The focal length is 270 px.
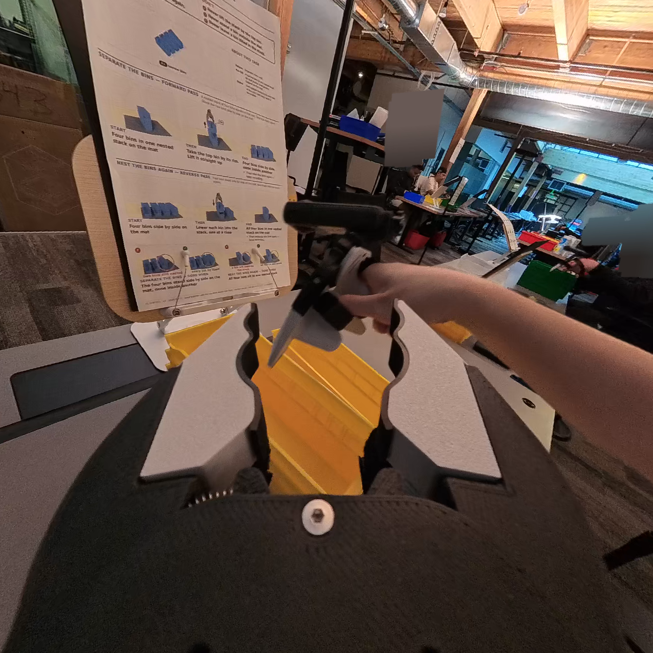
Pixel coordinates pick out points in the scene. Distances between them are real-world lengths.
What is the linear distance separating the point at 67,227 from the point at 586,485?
3.885 meters

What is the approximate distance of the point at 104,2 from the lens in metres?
0.282

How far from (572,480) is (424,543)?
2.214 m

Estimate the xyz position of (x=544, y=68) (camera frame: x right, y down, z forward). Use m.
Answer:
(3.496, -4.145, 4.396)

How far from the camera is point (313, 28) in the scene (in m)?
4.163

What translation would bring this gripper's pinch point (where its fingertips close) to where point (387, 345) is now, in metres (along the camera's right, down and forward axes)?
(0.172, 0.067, 0.622)

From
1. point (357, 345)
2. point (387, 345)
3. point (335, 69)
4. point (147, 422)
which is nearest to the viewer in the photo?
point (147, 422)

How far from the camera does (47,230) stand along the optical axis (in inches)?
80.09

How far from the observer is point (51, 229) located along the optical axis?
2044 millimetres

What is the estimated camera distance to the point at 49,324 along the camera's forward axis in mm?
1380

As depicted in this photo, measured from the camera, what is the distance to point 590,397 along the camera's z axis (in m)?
0.208

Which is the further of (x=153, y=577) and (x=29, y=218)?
(x=29, y=218)

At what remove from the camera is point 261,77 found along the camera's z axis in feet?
1.448

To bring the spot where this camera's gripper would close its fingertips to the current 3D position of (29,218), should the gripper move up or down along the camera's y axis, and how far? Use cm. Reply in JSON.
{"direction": "up", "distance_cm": 74.7}

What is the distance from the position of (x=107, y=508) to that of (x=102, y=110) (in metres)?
0.423

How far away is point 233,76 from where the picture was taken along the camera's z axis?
0.409 meters

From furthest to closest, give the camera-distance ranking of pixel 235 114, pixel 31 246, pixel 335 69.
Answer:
pixel 31 246, pixel 335 69, pixel 235 114

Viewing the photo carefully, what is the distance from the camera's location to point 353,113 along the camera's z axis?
2182 mm

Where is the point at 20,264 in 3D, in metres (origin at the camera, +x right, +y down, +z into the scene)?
(-1.881, -0.384, 1.685)

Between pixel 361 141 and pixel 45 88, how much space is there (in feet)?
6.799

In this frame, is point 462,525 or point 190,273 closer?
point 462,525

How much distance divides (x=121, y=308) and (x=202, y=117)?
29.1 cm

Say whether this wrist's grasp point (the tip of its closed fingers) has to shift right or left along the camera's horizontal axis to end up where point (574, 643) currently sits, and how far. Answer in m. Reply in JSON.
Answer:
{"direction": "right", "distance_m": 0.035}

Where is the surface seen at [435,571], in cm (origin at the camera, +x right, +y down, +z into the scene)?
(1.7, 3.9, 4.4)

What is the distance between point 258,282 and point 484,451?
0.498m

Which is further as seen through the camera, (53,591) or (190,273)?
(190,273)

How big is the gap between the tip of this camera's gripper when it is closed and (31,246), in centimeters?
267.7
